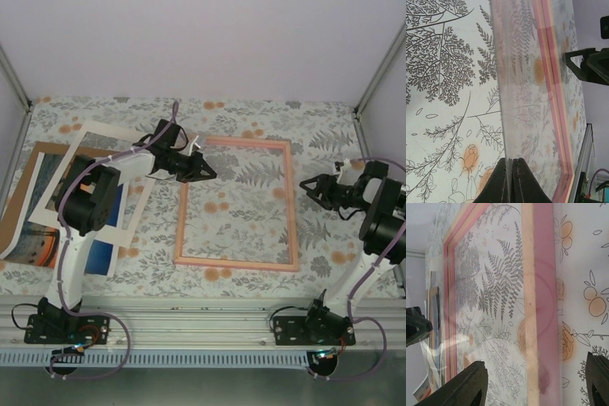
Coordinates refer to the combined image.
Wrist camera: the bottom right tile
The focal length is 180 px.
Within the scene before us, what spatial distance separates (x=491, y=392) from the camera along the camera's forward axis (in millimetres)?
247

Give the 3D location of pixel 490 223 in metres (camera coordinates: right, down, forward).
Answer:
(-0.021, -0.106, 0.244)

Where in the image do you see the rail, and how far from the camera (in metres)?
(538, 266), 0.130 metres

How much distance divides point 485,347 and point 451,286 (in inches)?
8.76

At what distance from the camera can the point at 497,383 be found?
229 mm

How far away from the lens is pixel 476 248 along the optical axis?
0.950 ft

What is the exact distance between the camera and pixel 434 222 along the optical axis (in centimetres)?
65.8

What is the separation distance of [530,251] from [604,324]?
0.236 ft

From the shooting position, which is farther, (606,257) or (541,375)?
(541,375)

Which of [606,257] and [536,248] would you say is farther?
[536,248]

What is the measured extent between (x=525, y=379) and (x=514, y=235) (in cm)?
14.8

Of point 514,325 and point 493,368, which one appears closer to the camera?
point 514,325

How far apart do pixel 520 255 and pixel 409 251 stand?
0.90 metres

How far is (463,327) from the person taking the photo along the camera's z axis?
1.178 ft

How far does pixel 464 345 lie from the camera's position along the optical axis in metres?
0.36

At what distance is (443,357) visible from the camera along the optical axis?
0.51 metres

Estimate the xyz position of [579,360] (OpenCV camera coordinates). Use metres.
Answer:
(0.049, 0.038, 0.117)

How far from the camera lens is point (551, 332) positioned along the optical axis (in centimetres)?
13.2
